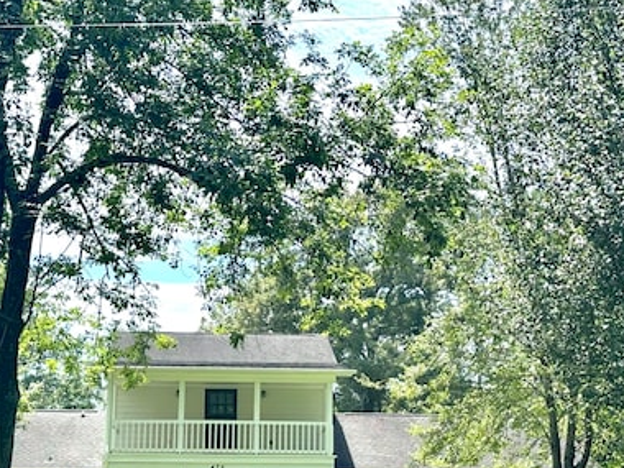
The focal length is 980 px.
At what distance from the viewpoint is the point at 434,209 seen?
14.7 metres

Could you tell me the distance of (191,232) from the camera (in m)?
18.2

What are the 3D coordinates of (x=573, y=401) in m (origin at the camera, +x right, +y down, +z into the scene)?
(3.53, 2.26, 13.24)

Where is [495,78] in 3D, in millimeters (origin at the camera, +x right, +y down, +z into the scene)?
(2857, -2431, 15535)

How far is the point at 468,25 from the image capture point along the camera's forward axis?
2091 centimetres

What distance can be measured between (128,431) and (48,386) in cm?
3517

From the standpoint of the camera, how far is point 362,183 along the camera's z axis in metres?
15.1

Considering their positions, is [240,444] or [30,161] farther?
[240,444]

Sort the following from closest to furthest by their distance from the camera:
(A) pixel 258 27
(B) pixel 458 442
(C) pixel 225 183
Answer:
(C) pixel 225 183, (A) pixel 258 27, (B) pixel 458 442

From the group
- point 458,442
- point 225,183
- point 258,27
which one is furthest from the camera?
point 458,442

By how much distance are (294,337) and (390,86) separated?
42.7 ft

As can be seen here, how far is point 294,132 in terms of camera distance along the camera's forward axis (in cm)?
1430

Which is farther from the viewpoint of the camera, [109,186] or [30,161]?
[109,186]

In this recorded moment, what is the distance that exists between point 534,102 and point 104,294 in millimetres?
8739

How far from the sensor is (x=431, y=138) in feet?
51.2

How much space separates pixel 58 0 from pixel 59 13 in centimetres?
66

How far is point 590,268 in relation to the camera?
472 inches

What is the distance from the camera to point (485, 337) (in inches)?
788

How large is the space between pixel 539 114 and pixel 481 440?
991 centimetres

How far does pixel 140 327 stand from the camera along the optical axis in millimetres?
19031

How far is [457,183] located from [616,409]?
4.43 metres

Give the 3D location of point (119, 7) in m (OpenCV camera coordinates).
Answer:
(-2.53, -2.96, 12.95)
